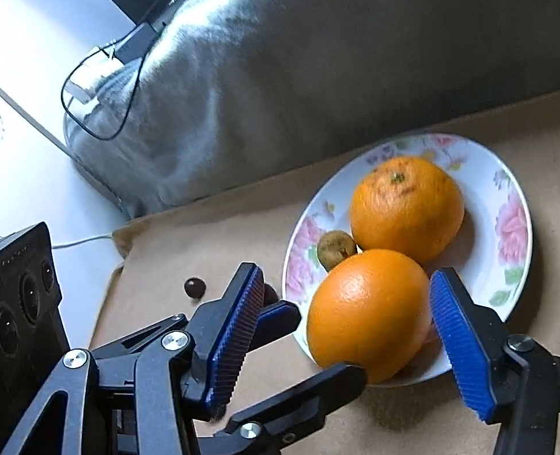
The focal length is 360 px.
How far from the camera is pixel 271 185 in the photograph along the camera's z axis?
0.367m

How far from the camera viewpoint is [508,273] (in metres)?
0.160

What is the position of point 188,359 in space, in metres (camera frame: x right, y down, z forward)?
(-0.023, 0.032, 0.080)

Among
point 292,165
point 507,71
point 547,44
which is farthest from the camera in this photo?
point 292,165

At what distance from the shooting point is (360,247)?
22.1 cm

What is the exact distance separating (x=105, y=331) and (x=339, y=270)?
19.25 inches

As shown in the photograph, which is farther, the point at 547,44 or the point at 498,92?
the point at 498,92

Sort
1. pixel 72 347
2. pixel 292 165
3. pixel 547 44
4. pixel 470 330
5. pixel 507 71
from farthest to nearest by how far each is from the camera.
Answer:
pixel 72 347 > pixel 292 165 > pixel 507 71 > pixel 547 44 > pixel 470 330

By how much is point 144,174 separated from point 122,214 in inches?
7.10

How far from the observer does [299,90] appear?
0.256 m

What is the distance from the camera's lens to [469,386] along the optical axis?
0.237 ft

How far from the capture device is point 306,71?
0.240 m

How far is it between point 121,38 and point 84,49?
233 mm

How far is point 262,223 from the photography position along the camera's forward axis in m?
0.373

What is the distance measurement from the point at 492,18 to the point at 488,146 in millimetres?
93

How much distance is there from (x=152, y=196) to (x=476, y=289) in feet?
1.554

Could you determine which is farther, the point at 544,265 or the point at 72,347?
the point at 72,347

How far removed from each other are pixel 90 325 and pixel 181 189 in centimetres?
31.9

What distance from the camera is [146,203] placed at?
552 mm

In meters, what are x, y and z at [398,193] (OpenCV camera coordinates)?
(0.067, -0.019, 0.195)

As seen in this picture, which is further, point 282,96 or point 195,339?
point 282,96

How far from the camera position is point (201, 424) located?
27.0cm

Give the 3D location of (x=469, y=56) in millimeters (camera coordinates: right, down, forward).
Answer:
(124, -113, 191)
